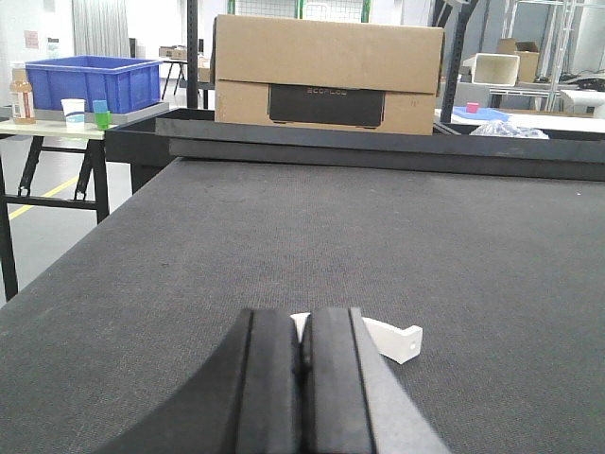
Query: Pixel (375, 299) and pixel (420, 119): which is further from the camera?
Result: Pixel (420, 119), I'd say.
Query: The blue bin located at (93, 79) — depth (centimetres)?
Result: It's 141.3 cm away.
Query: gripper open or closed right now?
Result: closed, fingers together
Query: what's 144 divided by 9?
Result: 16
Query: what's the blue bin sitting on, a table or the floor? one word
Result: table
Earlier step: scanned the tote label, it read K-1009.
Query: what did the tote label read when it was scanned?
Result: K-1009
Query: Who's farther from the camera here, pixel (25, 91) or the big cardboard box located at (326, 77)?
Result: Looks like pixel (25, 91).
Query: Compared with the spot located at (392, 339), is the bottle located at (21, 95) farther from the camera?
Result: Yes.
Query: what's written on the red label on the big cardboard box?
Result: the label is black, not red
